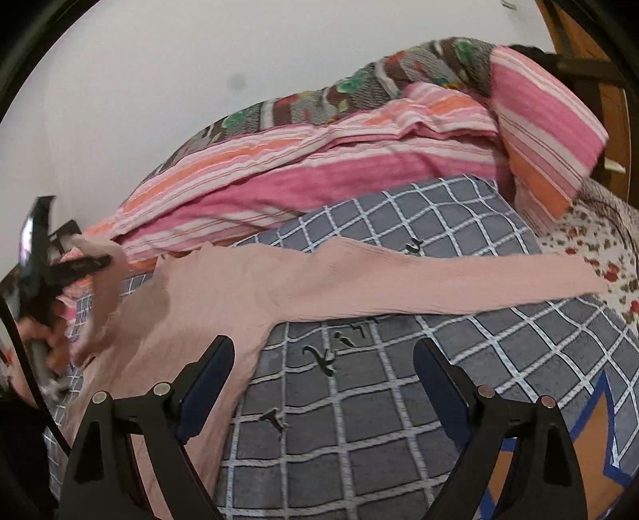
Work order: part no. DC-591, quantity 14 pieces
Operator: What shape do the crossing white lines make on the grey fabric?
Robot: The crossing lines form squares.
Operator: quick check: the patterned blanket seen at (359, 88) or the grey checked sheet seen at (359, 431) closer to cam?
Robot: grey checked sheet
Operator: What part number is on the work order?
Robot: DC-591
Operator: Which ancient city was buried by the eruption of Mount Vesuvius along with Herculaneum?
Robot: Pompeii
Operator: Estimate the distance between the camera and point (505, 285). (in cm) Number only.
Robot: 19.2
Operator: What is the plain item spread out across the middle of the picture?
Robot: A pink long-sleeved top
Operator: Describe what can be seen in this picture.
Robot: A pink long-sleeved top is spread on grey checked bedding in front of striped and patterned blankets, with dark gripper jaws in the foreground and a hand holding a black device at the left.
